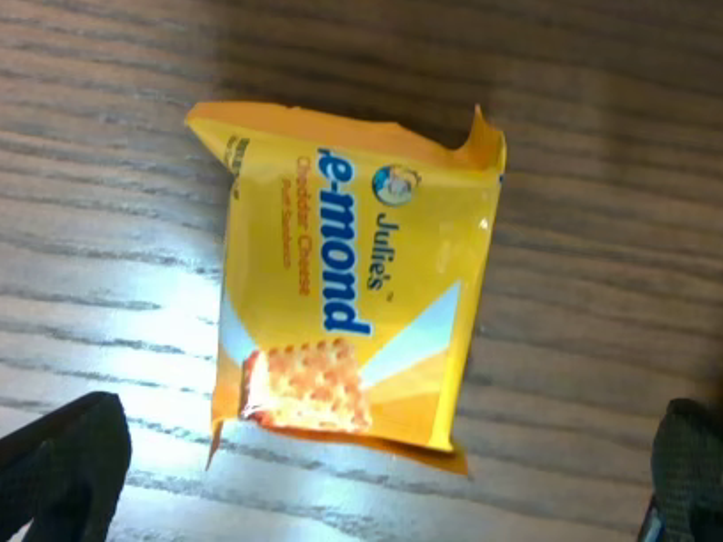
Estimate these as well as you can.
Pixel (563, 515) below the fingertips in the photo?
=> Yes.
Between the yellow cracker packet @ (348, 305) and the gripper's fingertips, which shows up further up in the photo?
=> The yellow cracker packet @ (348, 305).
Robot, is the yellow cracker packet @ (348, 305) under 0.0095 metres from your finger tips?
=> No.
